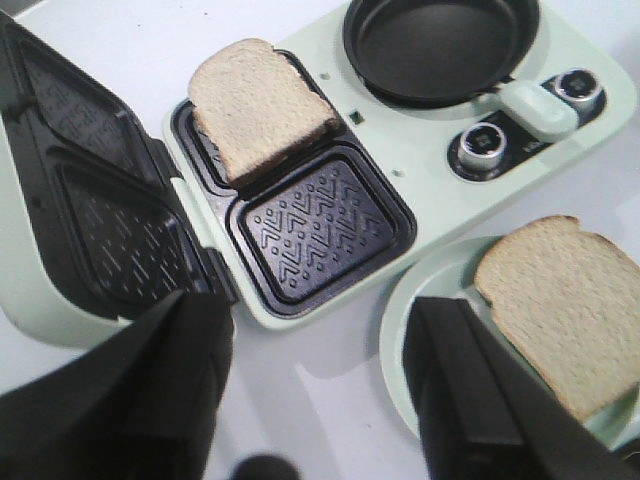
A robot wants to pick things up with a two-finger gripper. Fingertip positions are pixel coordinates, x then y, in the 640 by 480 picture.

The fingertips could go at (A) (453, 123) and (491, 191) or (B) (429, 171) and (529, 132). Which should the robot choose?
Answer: A

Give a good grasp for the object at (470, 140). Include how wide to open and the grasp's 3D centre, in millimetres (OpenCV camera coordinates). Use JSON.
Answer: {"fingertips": [[454, 138], [498, 177]], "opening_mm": 48, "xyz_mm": [121, -47, 384]}

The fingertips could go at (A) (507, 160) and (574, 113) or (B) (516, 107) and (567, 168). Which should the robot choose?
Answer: A

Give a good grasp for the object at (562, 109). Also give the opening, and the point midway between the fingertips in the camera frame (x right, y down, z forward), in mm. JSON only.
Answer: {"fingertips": [[471, 112], [594, 136]], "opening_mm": 89, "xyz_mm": [160, -71, 376]}

